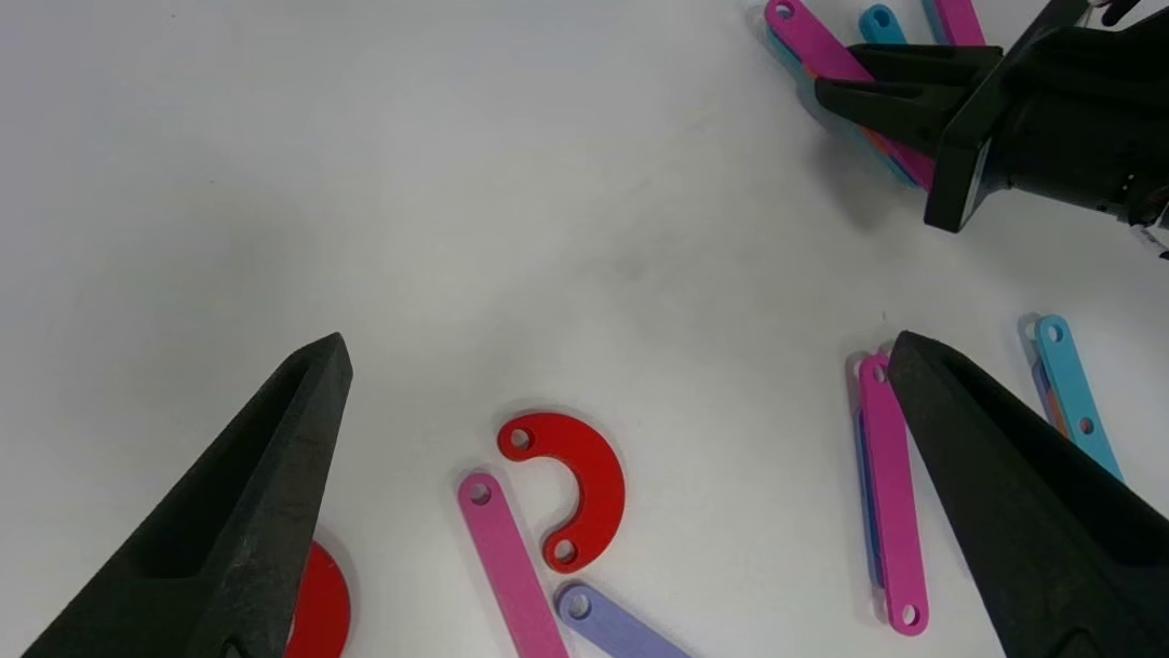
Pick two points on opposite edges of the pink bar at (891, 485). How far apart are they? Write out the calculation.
True span: about 13.0 cm
Edges: (875, 356), (910, 634)
Apparent span = sqrt((910 - 875)^2 + (634 - 356)^2) = 280 px
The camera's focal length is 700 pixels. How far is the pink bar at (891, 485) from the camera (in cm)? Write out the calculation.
Depth = focal length * true span / apparent span = 700 * 13.0 / 280 = 32.5 cm
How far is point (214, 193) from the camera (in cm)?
28.7
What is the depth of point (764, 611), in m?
0.313
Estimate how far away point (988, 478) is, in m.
0.095
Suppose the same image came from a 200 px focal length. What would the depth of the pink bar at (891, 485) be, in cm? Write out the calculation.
Depth = focal length * true span / apparent span = 200 * 13.0 / 280 = 9.3 cm
